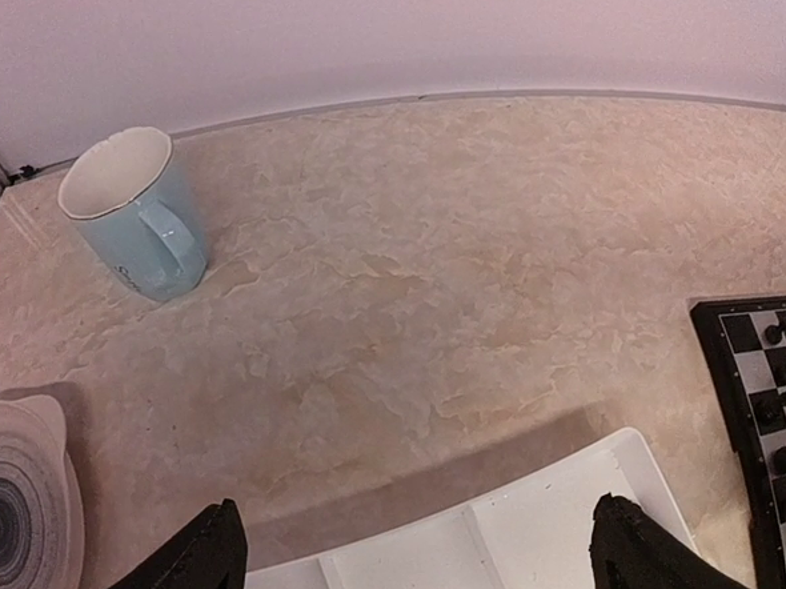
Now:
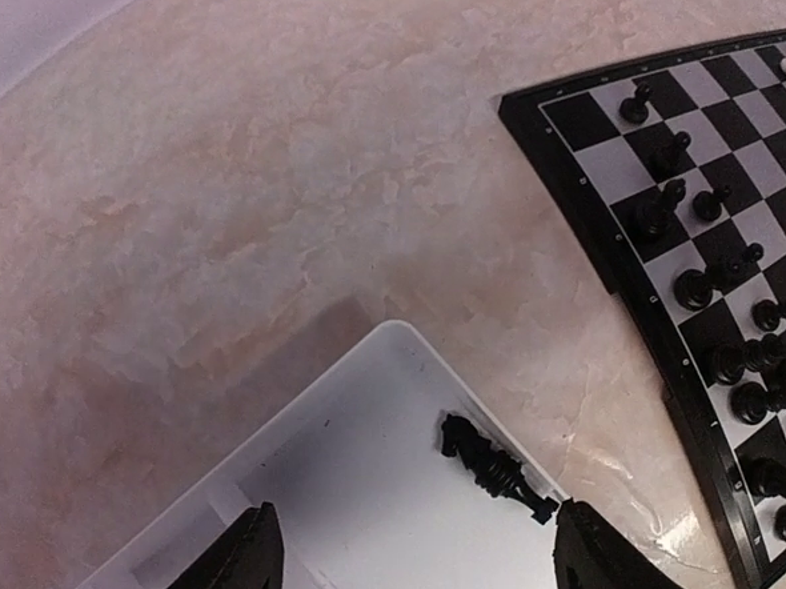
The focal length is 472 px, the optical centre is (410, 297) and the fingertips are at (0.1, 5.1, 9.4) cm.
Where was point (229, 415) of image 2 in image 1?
[473, 462]
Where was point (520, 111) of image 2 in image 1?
[706, 316]
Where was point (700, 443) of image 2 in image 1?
[768, 559]
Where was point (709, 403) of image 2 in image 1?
[779, 534]
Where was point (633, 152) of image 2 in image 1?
[767, 362]
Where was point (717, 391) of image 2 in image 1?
[785, 527]
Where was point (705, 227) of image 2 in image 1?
out of view
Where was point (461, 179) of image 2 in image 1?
[661, 350]
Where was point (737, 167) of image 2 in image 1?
out of view
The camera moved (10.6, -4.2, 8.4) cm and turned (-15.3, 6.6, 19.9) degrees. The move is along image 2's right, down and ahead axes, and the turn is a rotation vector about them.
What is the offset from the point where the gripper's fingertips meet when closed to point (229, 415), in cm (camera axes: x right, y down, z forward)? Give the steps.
In image 1: (473, 462)
Lens distortion: too large to triangulate
Depth ≈ 19.8 cm
Right of the camera ≈ -8.2 cm
Down from the camera ≈ 5.3 cm
Offset = (right, down, depth) - fingertips = (-8.2, 5.3, 19.8) - (0.1, 5.1, 9.4) = (-8.3, 0.2, 10.4) cm
Between the fingers? no
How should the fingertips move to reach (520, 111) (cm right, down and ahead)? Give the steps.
In image 1: (706, 316)
Lens distortion: too large to triangulate
Depth ≈ 22.0 cm
Right of the camera ≈ 5.5 cm
Down from the camera ≈ -9.4 cm
Offset = (right, down, depth) - fingertips = (5.5, -9.4, 22.0) - (0.1, 5.1, 9.4) = (5.4, -14.5, 12.6) cm
Between the fingers? no
